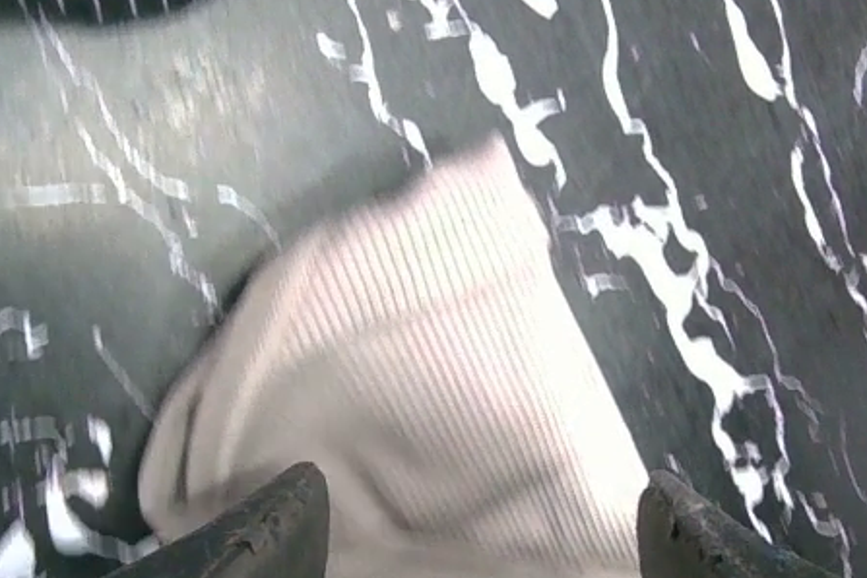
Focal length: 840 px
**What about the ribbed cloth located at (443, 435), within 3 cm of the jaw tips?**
Yes.

